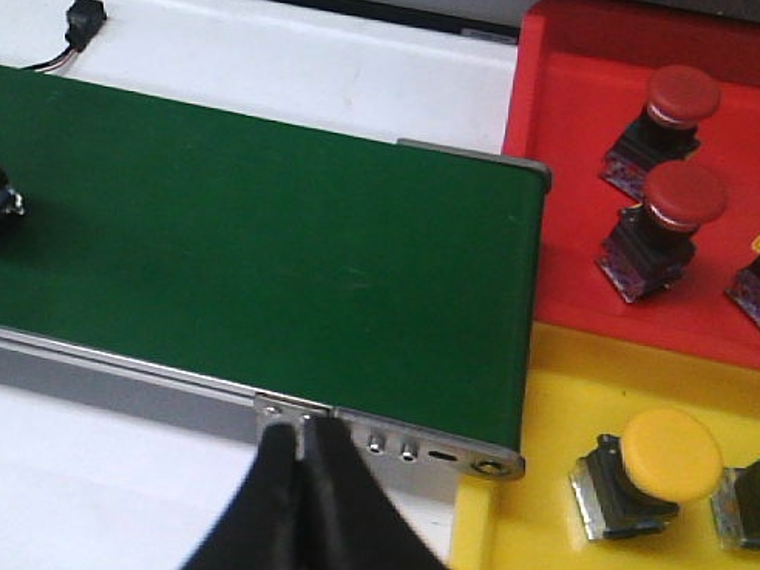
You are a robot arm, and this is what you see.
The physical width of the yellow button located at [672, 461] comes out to 3.7 cm.
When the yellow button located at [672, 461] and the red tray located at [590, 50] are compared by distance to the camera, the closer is the yellow button.
